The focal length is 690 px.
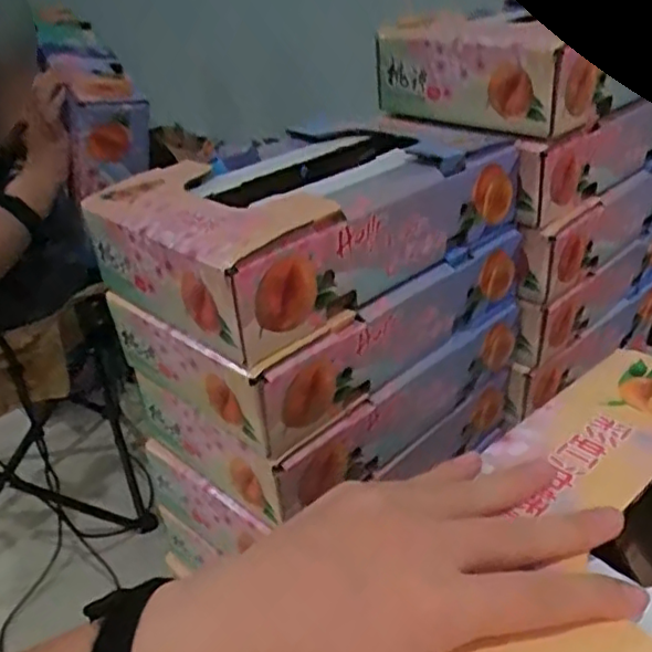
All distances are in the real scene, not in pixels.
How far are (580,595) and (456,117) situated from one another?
710 mm

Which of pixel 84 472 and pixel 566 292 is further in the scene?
pixel 84 472

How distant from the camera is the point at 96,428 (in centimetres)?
147.9

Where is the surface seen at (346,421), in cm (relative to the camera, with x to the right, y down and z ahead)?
(2.0, 9.5, 67.9)

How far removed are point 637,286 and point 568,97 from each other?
1.427ft

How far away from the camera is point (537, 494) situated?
322 millimetres

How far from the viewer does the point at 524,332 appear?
888 millimetres

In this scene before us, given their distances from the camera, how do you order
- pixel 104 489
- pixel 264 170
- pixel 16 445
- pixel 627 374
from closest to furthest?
pixel 627 374
pixel 264 170
pixel 16 445
pixel 104 489

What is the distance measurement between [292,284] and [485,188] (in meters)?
0.294

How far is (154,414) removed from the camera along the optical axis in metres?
0.779

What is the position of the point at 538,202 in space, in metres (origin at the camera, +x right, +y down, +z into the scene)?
(0.251, -0.145, 0.809)

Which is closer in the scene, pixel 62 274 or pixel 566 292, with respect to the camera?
pixel 566 292

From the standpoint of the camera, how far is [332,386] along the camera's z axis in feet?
2.123

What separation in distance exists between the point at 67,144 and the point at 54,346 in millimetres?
281

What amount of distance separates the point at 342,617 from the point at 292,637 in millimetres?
20

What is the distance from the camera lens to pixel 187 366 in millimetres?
667

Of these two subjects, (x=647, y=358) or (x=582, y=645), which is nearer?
(x=582, y=645)

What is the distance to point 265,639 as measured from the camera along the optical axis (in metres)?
0.252

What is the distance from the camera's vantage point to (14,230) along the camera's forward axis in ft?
3.126

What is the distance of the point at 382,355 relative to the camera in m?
0.697

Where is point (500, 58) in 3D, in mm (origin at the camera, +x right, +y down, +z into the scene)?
(200, -307, 786)

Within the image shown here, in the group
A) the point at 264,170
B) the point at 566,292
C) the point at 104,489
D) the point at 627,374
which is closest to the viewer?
the point at 627,374

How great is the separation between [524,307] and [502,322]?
0.042m
